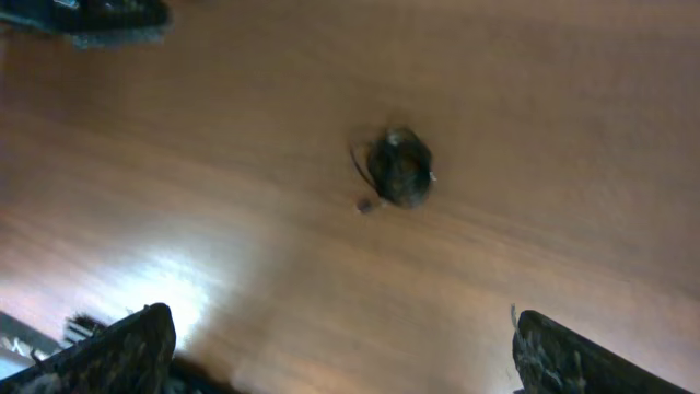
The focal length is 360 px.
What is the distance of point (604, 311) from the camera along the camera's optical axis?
389mm

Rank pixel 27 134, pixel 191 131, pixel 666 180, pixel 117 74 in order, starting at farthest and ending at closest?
pixel 27 134 > pixel 117 74 > pixel 191 131 > pixel 666 180

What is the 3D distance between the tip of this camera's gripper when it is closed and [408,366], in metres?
0.404

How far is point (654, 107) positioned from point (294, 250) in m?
0.462

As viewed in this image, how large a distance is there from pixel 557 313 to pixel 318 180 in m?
0.334

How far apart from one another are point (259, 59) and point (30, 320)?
636mm

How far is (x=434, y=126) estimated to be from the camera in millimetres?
455

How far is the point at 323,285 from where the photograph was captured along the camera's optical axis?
1.597 feet

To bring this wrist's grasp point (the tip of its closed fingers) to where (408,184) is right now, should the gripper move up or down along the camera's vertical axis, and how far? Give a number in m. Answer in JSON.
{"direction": "up", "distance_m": 0.050}

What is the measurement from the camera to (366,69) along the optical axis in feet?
1.596

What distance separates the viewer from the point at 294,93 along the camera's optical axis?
51.7 centimetres

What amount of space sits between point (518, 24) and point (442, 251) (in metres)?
0.294

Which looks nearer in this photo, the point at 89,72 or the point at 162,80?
the point at 162,80

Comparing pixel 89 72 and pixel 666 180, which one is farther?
pixel 89 72

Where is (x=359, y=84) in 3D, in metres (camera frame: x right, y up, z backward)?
(0.017, 0.153, -0.488)

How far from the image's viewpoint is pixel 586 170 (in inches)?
15.81

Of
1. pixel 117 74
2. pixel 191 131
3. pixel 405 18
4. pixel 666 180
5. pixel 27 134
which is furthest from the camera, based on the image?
pixel 27 134

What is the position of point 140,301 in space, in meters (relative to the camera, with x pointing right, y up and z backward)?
(-0.338, -0.172, -0.577)

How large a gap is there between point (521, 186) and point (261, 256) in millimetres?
358

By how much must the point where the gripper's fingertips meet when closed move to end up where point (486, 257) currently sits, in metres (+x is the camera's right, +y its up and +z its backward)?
(0.168, -0.040, -0.333)

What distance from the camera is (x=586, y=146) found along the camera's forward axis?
1.323ft

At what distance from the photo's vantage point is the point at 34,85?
2.234 ft

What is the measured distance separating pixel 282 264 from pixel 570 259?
362 millimetres

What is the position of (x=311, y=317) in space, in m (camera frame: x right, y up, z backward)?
(-0.049, -0.168, -0.490)

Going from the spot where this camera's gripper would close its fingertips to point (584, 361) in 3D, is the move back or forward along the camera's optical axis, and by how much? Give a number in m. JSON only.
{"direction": "back", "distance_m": 0.026}

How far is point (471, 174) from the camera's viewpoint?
0.438 metres

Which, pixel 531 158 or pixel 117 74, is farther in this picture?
pixel 117 74
